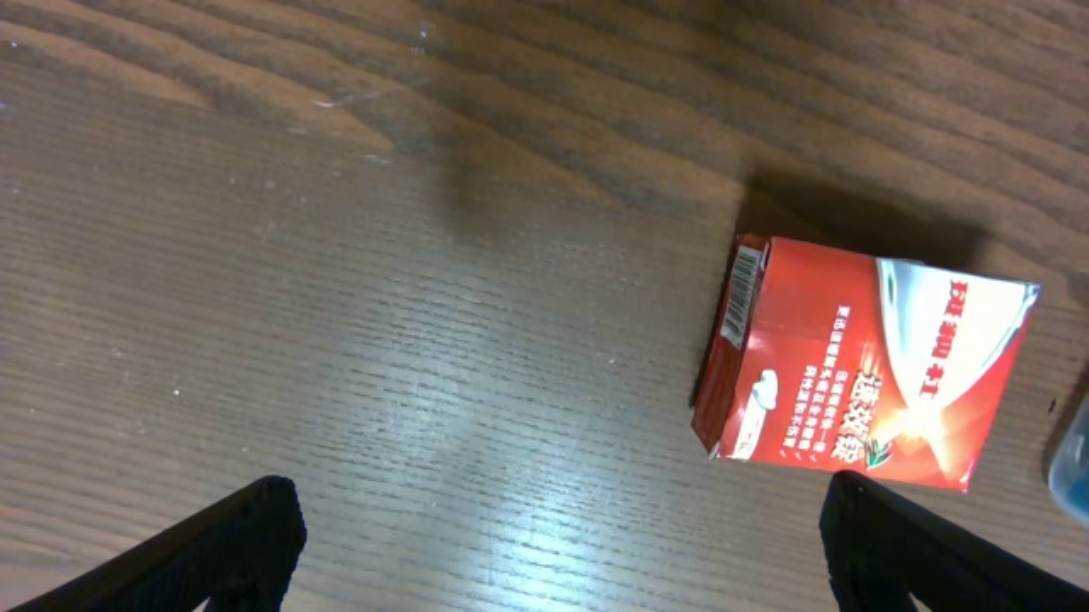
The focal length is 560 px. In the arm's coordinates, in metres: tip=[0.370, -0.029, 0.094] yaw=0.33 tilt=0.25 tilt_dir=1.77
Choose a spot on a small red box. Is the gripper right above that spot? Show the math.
Small red box: pixel (868, 342)
Going straight down, the gripper lands at: (536, 340)
Gap right in the image: about 0.098 m
Gap up in the image: about 0.009 m
Image right, in the arm's axes = (cos(yaw), sin(yaw)) = (cos(0.33), sin(0.33)) = (0.946, 0.324)
Image up, in the arm's axes = (-sin(yaw), cos(yaw)) = (-0.324, 0.946)
Move = gap right * image right + gap up * image up = 0.098 * (0.946, 0.324) + 0.009 * (-0.324, 0.946) = (0.090, 0.040) m
Goal = tip + move = (0.370, -0.029) + (0.090, 0.040) = (0.460, 0.011) m
Length of the move = sqrt(0.090^2 + 0.040^2) = 0.098 m
Lined up (within 0.02 m)? 0.098 >= 0.02, so no
